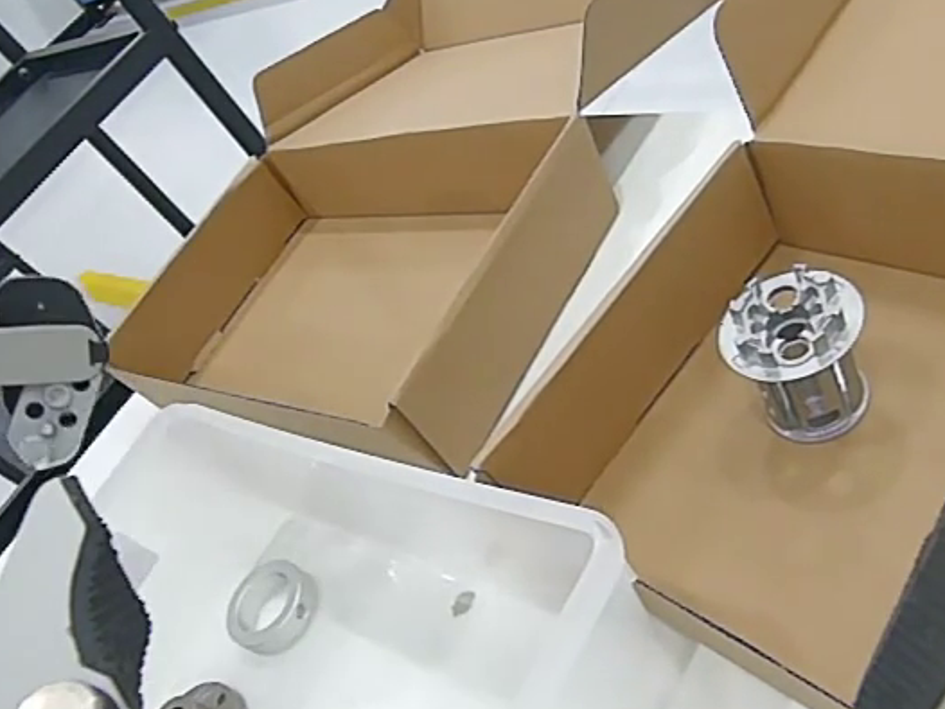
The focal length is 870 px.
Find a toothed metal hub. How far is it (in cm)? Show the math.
Position in the image: (787, 334)
Edge pixels: (725, 359), (853, 351)
Size in pixels = √((853 - 725)² + (359 - 351)²) = 128 px
Physical size ≈ 4.9 cm
Depth = focal length × physical size / size in pixels = 870 × 4.9 / 128 = 33.3 cm
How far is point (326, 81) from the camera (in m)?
0.70
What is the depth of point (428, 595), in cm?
41.1
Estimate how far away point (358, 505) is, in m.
0.41
